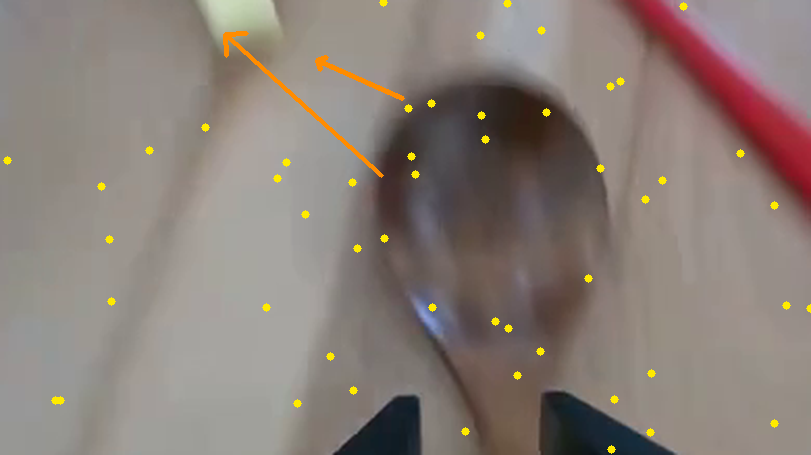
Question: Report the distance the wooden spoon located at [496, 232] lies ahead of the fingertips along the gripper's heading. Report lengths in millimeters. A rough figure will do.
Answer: 70 millimetres

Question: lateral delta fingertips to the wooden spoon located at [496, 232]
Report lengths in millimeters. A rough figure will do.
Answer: 11 millimetres right

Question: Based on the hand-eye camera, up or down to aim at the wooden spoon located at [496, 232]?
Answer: up

